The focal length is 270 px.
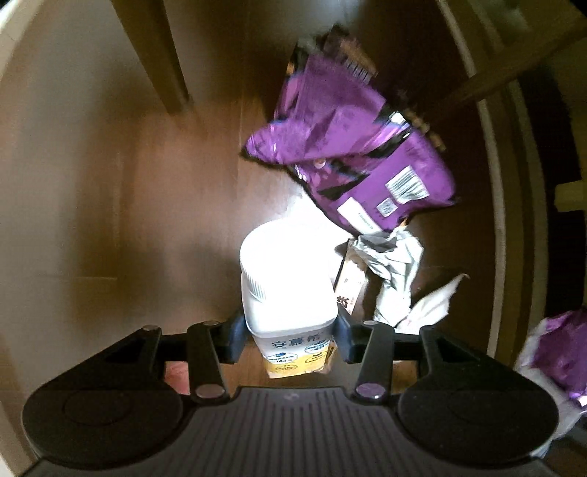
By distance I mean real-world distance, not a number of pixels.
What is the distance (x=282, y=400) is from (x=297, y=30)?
0.358 meters

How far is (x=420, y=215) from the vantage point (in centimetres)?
30.1

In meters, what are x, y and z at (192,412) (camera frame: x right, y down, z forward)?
(-0.023, 0.039, 0.052)

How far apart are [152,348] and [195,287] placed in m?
0.180

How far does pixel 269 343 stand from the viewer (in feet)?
0.382

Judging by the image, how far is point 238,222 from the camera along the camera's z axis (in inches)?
9.90

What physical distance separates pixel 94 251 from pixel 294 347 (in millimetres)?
236

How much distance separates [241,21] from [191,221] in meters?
0.249

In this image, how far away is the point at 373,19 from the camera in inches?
10.92

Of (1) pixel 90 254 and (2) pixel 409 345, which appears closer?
(2) pixel 409 345

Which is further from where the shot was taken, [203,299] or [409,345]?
[203,299]

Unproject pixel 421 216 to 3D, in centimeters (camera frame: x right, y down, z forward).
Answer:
(15.6, -3.3, 30.1)

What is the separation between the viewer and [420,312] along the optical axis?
292 millimetres

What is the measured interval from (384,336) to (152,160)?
0.829 ft

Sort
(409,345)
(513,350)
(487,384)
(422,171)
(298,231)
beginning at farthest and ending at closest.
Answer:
1. (513,350)
2. (422,171)
3. (298,231)
4. (409,345)
5. (487,384)

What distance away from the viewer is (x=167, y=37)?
0.596ft

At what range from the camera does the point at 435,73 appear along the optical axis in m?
0.293

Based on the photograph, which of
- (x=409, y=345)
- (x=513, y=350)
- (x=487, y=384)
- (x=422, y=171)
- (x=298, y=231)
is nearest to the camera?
(x=487, y=384)

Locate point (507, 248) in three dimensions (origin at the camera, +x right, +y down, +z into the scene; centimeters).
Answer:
(30.8, 0.6, 30.2)

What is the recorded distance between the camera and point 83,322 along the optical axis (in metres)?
0.230

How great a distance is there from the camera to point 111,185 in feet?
0.757

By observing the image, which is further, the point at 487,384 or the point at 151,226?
the point at 151,226

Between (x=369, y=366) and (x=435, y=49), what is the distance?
44.2cm
